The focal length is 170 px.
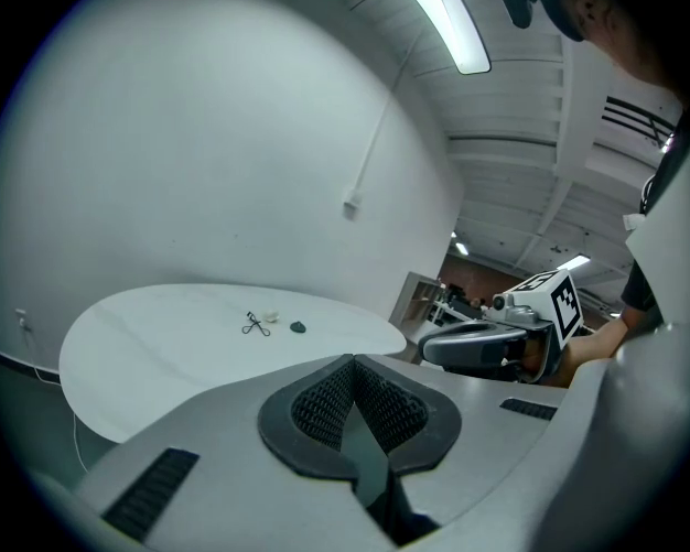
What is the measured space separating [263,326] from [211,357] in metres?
0.207

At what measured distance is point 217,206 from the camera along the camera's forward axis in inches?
21.42

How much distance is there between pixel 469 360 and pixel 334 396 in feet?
0.404

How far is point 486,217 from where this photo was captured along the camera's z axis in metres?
2.589

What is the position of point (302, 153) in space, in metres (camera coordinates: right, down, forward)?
(-0.201, -0.571, 0.662)

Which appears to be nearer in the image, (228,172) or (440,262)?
(228,172)

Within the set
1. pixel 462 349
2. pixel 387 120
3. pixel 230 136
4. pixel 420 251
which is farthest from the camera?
pixel 420 251

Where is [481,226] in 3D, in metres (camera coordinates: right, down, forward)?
(3.083, -1.123, 3.054)

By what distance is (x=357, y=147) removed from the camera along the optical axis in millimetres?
811

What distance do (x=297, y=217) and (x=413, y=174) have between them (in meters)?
1.058

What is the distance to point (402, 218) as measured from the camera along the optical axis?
128.3 centimetres

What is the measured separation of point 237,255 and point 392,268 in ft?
3.866

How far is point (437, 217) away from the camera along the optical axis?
5.484ft

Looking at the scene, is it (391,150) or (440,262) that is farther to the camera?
(440,262)

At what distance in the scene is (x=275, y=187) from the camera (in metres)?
0.657

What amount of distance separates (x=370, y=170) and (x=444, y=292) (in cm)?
405.5

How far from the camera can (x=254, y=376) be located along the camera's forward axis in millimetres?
320

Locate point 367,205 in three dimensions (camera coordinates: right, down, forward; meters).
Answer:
(0.143, -0.452, 1.009)

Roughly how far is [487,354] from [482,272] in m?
5.586

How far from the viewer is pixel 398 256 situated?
56.01 inches

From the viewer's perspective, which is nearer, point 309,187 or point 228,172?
point 228,172

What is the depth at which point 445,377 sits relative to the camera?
6.6 centimetres

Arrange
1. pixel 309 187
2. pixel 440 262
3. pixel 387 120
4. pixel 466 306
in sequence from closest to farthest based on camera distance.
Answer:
pixel 309 187 < pixel 387 120 < pixel 440 262 < pixel 466 306
